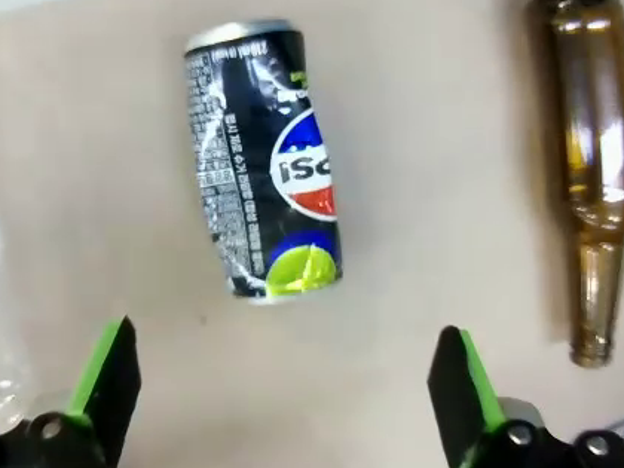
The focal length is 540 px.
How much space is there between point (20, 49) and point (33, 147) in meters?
0.052

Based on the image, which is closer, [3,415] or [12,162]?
[12,162]

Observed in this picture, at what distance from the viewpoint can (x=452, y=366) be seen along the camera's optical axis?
13.5 cm

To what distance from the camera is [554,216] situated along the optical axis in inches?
11.12

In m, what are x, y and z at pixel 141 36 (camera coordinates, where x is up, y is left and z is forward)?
(0.096, 0.081, 0.239)

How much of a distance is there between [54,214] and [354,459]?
21.8 cm

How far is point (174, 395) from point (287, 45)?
19.2 centimetres

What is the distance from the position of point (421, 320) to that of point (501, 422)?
0.181 meters

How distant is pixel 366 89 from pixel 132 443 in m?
0.233

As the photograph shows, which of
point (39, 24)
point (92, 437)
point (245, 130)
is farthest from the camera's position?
point (39, 24)

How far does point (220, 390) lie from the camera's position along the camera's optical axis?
0.282m

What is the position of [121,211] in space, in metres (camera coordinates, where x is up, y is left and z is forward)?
(0.011, 0.094, 0.255)

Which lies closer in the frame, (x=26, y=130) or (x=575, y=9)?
(x=575, y=9)

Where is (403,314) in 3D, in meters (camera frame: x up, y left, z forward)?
(-0.043, -0.049, 0.283)

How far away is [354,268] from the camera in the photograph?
275mm

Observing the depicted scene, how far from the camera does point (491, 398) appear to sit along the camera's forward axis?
0.113 metres

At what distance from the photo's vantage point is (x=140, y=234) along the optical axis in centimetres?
25.9

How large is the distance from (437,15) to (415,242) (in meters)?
0.117

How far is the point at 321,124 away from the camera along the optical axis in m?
0.257

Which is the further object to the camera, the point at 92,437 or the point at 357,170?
the point at 357,170

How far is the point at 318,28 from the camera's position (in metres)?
0.249

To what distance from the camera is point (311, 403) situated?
28.9 centimetres

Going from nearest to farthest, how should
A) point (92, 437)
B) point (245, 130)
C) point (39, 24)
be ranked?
point (92, 437), point (245, 130), point (39, 24)
